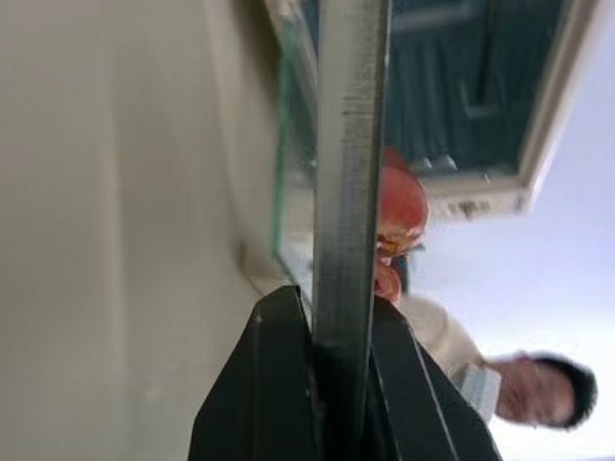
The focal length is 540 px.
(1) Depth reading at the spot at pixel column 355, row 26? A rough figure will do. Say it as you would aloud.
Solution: sixty-two millimetres
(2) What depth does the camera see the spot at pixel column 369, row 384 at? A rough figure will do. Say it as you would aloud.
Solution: sixty-six millimetres
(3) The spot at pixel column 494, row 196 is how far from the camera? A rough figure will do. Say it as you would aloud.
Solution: five hundred seven millimetres
